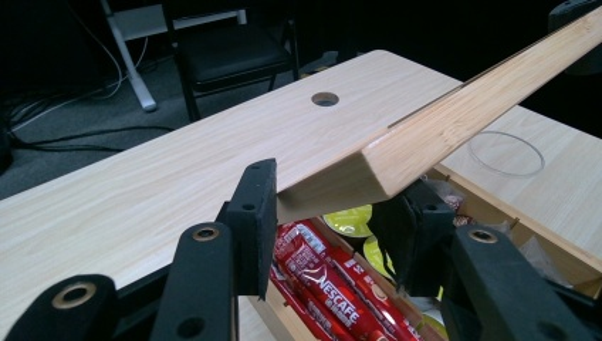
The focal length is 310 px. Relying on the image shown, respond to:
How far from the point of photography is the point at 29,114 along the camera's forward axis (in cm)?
162.0

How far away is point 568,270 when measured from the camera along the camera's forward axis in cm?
26.0

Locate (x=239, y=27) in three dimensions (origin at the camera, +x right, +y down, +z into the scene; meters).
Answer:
(-0.276, -0.636, 1.368)

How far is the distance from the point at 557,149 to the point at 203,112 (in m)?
1.475

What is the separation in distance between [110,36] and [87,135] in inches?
24.82

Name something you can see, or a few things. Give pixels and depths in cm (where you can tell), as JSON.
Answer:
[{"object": "lid", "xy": [460, 112], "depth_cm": 8.2}, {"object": "clear round ring", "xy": [506, 152]}]

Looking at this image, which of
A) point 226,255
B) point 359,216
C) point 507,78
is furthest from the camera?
point 359,216

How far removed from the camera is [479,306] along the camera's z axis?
57mm

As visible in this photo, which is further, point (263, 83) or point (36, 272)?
point (263, 83)

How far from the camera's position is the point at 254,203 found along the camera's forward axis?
7.9 centimetres

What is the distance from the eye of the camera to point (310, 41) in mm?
1769

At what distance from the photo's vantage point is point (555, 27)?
0.674 ft

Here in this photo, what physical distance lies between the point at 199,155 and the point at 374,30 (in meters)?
1.197

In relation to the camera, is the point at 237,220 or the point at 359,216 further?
the point at 359,216

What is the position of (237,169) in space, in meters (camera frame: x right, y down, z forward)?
(-0.088, -0.001, 0.430)

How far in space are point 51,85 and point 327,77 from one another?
1600 millimetres

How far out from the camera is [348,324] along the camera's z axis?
0.691 feet

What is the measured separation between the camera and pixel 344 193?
82 mm
